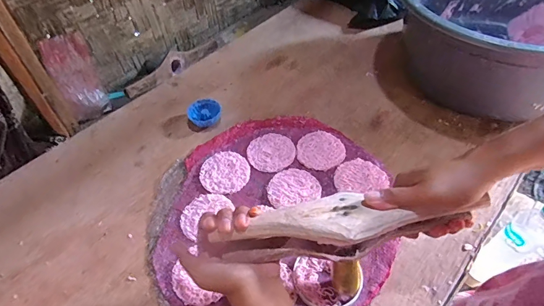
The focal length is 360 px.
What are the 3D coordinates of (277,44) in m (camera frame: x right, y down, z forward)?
(0.014, -0.258, 0.847)

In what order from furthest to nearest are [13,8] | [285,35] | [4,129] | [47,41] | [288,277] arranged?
[285,35] → [47,41] → [13,8] → [4,129] → [288,277]

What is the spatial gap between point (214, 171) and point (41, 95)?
37.9 centimetres

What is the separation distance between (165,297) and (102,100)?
541 millimetres

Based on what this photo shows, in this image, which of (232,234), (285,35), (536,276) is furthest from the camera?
(285,35)

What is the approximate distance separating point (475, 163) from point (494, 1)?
0.635 metres

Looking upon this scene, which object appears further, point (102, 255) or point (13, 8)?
point (13, 8)

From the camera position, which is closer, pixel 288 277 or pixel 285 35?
pixel 288 277

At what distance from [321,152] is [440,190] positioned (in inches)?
10.66

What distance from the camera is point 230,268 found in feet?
1.231

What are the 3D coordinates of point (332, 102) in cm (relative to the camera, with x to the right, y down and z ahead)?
(11.8, -9.8, 69.6)

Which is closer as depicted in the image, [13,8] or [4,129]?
[4,129]

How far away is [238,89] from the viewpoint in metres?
0.736

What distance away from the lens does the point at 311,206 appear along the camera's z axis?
38.3 centimetres

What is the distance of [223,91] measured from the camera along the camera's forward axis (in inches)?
28.91

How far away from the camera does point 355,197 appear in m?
0.383

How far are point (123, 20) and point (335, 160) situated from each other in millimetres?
592

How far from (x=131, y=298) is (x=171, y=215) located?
0.126 metres

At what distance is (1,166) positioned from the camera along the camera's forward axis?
60.2 centimetres

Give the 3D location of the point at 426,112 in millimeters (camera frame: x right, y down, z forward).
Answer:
(291, -76, 673)

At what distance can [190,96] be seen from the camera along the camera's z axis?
72.7 centimetres

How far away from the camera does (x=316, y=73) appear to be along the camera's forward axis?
2.515ft

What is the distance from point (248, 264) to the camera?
380 mm
